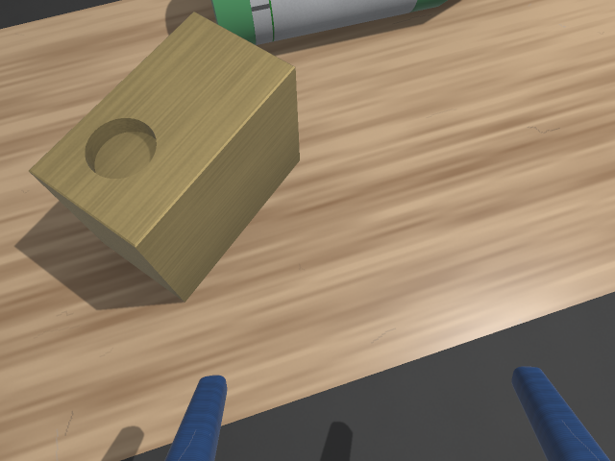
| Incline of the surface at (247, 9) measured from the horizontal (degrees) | 68 |
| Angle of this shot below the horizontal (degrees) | 67 |
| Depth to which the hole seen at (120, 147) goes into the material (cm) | 0.7 |
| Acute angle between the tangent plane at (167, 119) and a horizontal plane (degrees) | 0 |
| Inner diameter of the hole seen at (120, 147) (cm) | 2.2 |
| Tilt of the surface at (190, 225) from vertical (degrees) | 0 |
